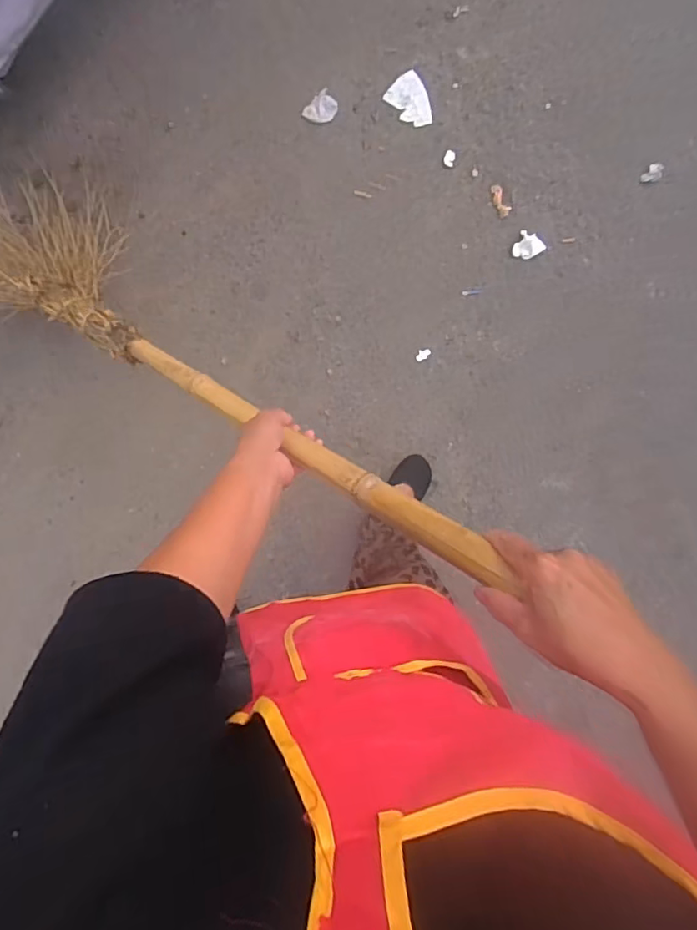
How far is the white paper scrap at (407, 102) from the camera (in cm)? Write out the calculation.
Edge pixels: (394, 81), (431, 124)
Real span ≈ 13.8 cm
Span in the image = √((431 - 394)² + (124 - 81)²) = 57 px
Focal length ≈ 550 px
Depth = focal length × real span / span in the image = 550 × 13.8 / 57 = 133.2 cm
